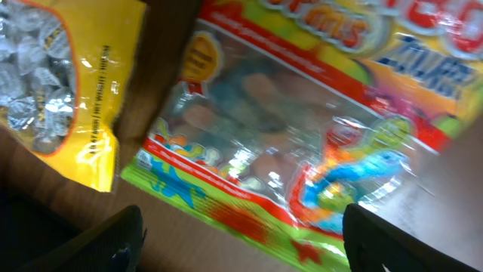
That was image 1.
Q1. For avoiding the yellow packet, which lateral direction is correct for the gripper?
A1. Right.

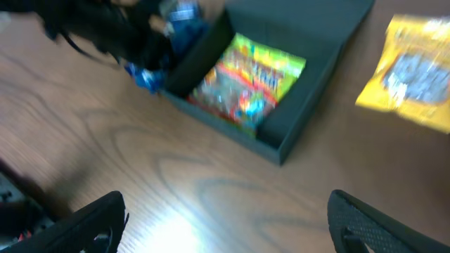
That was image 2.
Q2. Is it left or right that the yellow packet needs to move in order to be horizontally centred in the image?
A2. Left.

